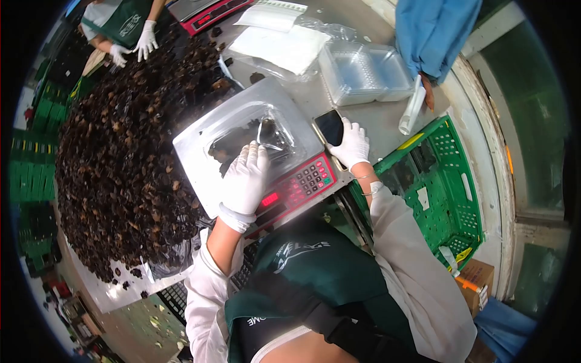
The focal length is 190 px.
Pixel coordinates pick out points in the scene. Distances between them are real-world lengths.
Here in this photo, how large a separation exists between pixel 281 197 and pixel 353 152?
201mm

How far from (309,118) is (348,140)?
0.429 feet

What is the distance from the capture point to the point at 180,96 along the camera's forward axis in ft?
1.404

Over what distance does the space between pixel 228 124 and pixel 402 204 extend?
41.1 centimetres

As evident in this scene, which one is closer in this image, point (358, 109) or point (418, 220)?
point (358, 109)

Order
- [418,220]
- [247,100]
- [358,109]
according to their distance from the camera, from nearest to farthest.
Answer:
[247,100] → [358,109] → [418,220]

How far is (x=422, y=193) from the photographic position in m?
0.648

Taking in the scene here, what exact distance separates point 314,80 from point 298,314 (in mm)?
559

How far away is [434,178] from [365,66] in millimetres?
571

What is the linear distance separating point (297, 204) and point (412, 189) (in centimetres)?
52.5

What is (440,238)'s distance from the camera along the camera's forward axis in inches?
25.70

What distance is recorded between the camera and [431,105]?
0.478m

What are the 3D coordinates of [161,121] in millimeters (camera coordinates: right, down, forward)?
(-369, -162, 409)

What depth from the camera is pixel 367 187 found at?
393 mm

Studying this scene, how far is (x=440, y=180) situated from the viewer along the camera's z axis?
2.100ft

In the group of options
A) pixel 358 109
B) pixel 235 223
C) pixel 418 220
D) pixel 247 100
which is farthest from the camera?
pixel 418 220

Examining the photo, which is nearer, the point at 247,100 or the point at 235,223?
the point at 235,223

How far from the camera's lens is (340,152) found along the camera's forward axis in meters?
0.432

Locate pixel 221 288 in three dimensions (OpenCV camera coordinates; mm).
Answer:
(-131, 202, 281)

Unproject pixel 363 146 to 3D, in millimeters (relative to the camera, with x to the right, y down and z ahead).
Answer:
(173, -80, 426)

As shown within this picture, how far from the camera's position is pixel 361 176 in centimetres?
40.5

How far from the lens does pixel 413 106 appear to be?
0.442 metres
